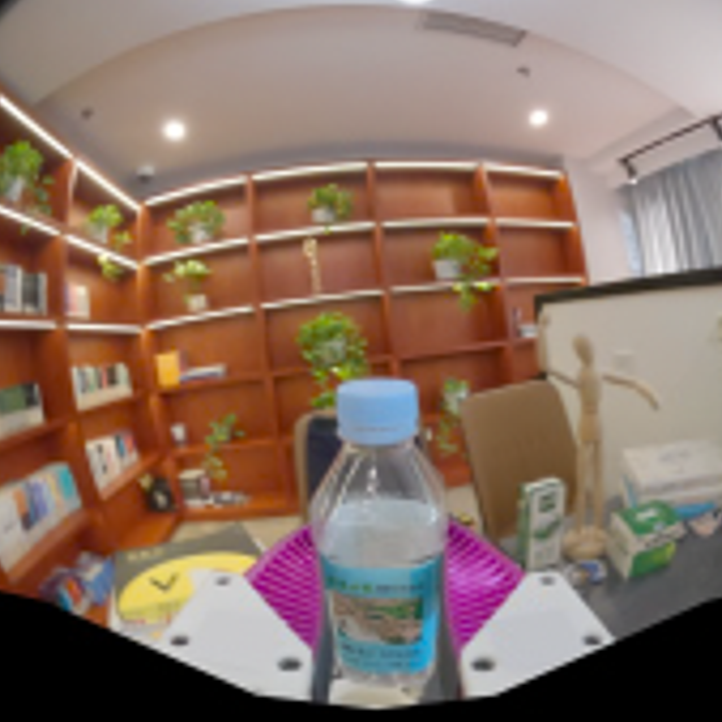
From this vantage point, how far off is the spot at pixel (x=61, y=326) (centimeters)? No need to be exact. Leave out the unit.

126

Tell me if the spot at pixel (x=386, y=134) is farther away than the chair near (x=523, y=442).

yes

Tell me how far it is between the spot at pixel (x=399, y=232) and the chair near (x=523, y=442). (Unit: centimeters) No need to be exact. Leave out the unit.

179

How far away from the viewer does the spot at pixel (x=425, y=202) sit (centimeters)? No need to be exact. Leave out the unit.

244

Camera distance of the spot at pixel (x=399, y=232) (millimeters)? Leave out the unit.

2422

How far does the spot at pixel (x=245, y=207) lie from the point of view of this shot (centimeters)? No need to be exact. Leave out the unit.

231

